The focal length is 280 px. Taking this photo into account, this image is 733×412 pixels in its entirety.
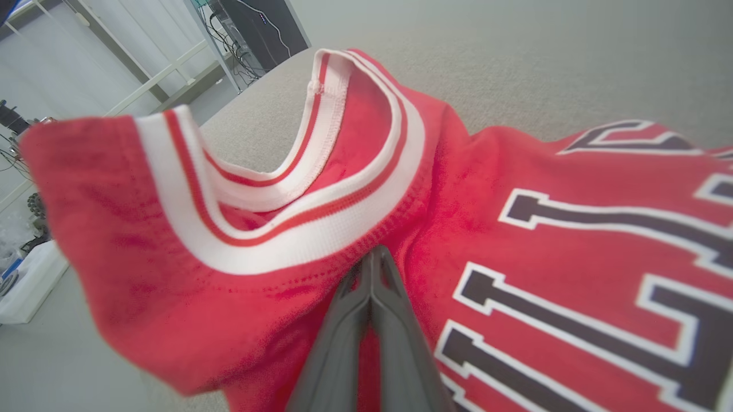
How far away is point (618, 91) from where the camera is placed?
134mm
